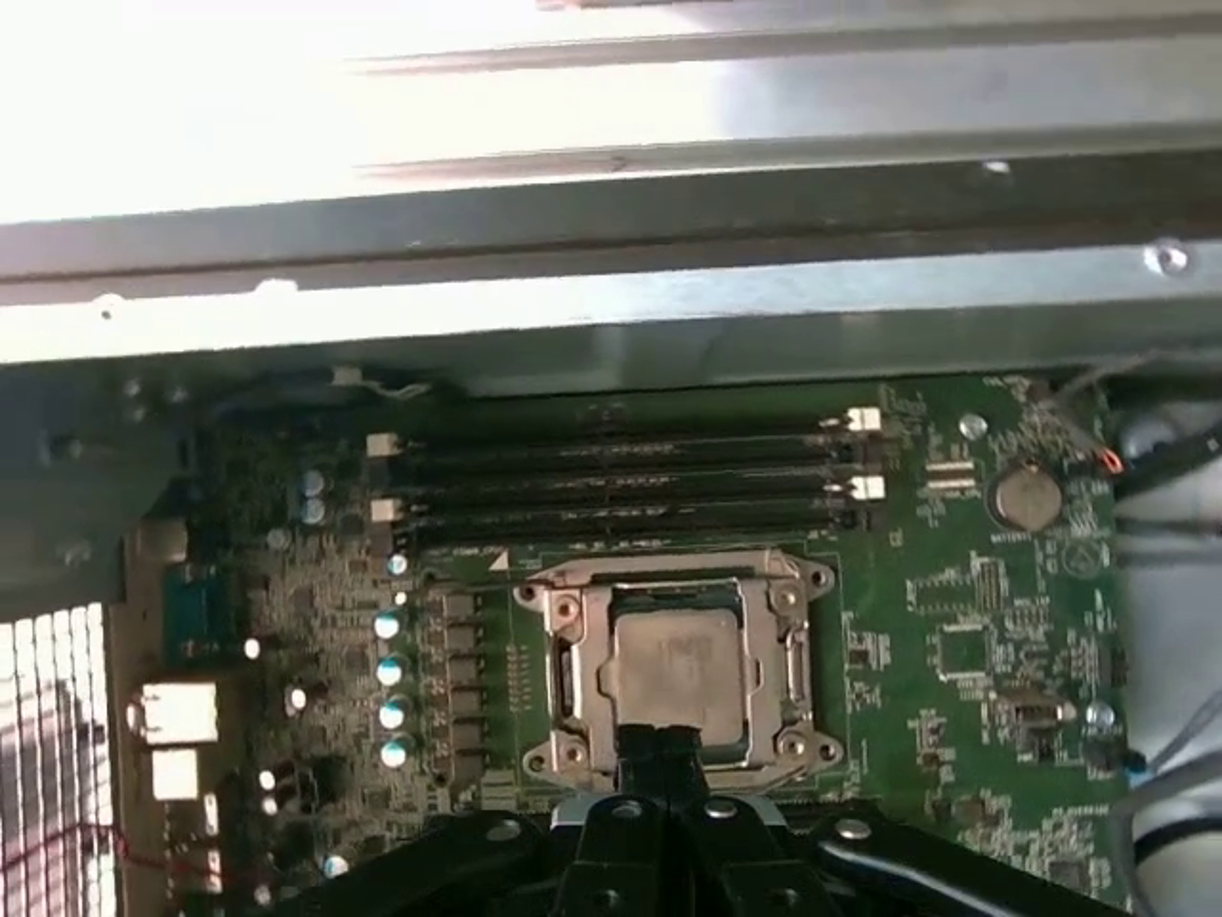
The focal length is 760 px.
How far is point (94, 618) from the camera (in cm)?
21.1
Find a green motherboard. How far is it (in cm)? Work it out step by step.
Pixel: (846, 577)
Edges: (262, 639), (1117, 639)
Apparent size = 1117 − 262 = 855 px
Real size ≈ 27.8 cm
Depth = focal length × real size / apparent size = 760 × 27.8 / 855 = 24.7 cm
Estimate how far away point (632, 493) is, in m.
0.244
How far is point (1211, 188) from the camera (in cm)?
9.6
